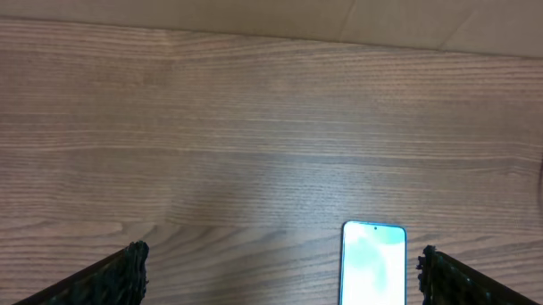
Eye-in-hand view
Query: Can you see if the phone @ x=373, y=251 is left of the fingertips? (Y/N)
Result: N
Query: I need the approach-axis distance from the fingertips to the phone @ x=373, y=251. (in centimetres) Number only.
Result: 18.5
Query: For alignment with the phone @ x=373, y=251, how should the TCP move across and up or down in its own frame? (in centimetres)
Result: right: 10.1, down: 17.0
